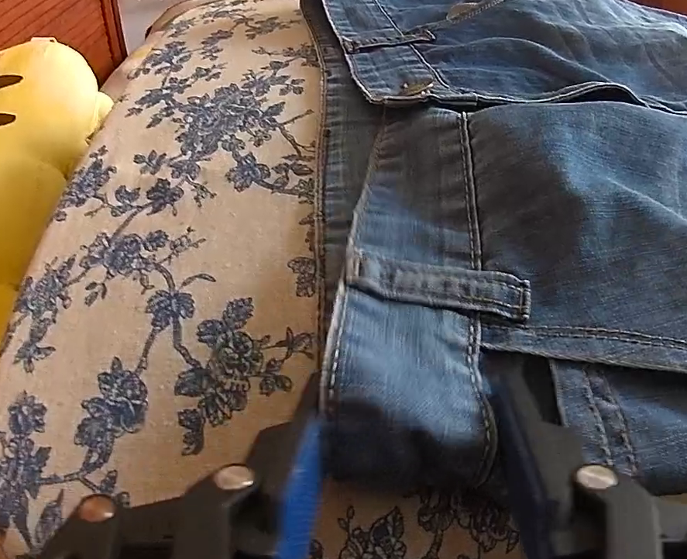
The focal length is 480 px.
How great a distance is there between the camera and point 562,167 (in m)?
0.15

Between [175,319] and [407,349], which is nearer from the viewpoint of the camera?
[407,349]

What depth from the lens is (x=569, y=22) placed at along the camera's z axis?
10.75 inches

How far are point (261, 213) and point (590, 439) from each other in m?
0.14

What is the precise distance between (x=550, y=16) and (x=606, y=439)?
29.8 cm

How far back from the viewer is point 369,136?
212 millimetres

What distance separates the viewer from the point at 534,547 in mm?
65

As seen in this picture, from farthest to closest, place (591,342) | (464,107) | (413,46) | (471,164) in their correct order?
1. (413,46)
2. (464,107)
3. (471,164)
4. (591,342)

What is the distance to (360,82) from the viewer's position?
24.1 centimetres

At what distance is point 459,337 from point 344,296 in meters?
0.03

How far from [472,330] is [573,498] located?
64 millimetres

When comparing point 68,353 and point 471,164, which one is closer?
point 68,353

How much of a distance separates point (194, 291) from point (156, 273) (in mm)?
19

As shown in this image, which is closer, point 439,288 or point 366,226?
point 439,288

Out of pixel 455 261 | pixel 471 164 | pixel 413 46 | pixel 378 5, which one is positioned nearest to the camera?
pixel 455 261

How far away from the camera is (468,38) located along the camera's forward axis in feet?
0.88

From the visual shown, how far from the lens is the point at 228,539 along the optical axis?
6.5 centimetres

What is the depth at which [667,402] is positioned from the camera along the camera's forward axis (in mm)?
104

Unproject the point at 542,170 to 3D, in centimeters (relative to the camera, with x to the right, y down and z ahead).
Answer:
(7.0, -3.9, 15.5)

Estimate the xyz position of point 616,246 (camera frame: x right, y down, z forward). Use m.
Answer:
(0.086, -0.010, 0.133)

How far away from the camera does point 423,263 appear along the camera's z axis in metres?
0.14

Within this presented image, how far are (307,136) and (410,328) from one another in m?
0.14

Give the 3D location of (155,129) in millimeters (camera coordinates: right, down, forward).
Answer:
(-106, -81, 240)
